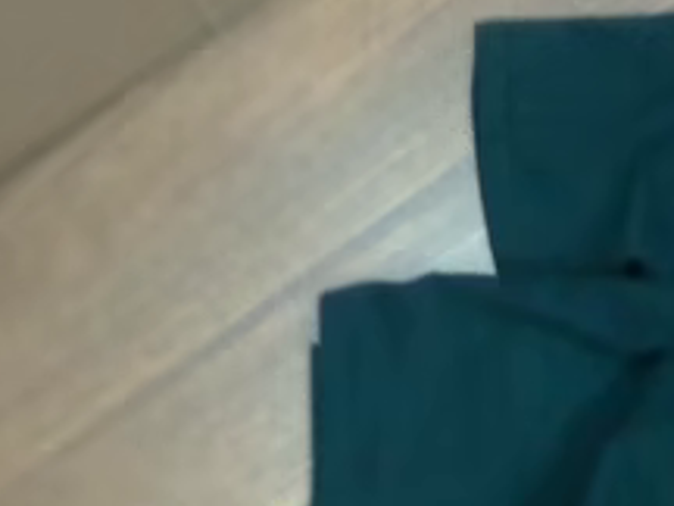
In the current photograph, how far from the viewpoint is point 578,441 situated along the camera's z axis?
0.474 metres

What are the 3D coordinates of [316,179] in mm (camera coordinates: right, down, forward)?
(-11, -40, 553)

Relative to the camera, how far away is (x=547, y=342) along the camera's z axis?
0.491 m

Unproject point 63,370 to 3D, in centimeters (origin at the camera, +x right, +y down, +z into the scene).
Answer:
(-14.9, 6.4, 55.5)

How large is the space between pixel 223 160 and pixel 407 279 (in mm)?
129

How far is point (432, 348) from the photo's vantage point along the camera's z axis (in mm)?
505

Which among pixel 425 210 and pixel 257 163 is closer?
pixel 425 210

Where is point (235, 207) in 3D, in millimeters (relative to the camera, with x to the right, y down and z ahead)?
(-56, -25, 561)

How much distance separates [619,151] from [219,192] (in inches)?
8.49

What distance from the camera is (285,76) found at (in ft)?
1.903

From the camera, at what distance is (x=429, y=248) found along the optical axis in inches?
20.65

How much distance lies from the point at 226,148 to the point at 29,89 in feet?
0.371

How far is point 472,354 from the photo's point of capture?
498 millimetres

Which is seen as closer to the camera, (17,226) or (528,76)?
(528,76)

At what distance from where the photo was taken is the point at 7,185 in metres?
0.604

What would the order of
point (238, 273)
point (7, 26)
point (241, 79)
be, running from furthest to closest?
1. point (241, 79)
2. point (238, 273)
3. point (7, 26)

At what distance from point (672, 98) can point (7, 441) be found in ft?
1.294

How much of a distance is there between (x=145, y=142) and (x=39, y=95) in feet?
0.214

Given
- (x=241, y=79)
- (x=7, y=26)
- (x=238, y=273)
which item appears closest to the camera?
(x=7, y=26)

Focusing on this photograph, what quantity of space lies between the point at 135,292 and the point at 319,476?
0.483ft

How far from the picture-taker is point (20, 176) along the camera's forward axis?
1.980 ft

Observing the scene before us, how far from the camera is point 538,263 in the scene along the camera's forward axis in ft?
1.661
